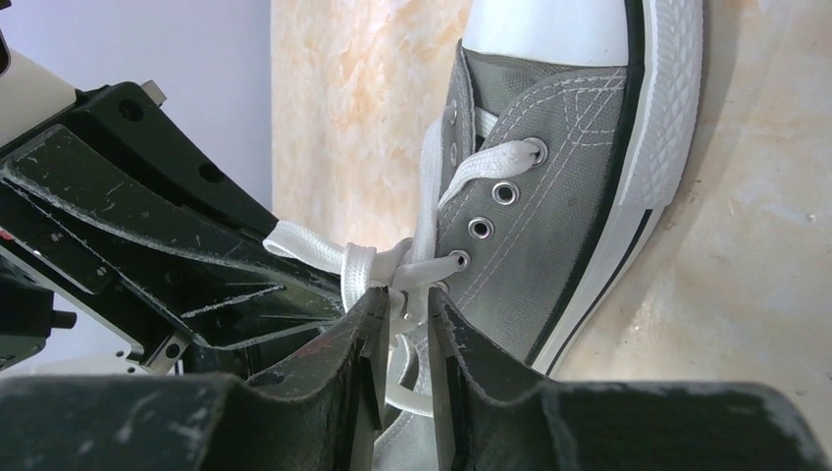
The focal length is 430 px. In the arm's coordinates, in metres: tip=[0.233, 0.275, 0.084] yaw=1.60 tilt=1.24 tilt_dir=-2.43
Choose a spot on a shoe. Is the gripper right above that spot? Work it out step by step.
Shoe: at (555, 146)
Going straight down, the gripper lands at: (462, 291)
Gap right in the picture ≈ 0.038 m
Gap up in the picture ≈ 0.049 m
Picture right, in the arm's axes = (cos(yaw), sin(yaw)) = (cos(1.60), sin(1.60)) = (-0.029, 1.000)
Picture up, in the arm's axes = (-sin(yaw), cos(yaw)) = (-1.000, -0.029)
Move = gap right * picture right + gap up * picture up = 0.038 * (-0.029, 1.000) + 0.049 * (-1.000, -0.029) = (-0.050, 0.037) m
Target = tip + move = (0.233, 0.275) + (-0.050, 0.037) = (0.183, 0.312) m
Distance to move = sqrt((-0.050)^2 + 0.037^2) = 0.062 m
Lined up (within 0.02 m)? 0.062 >= 0.02, so no
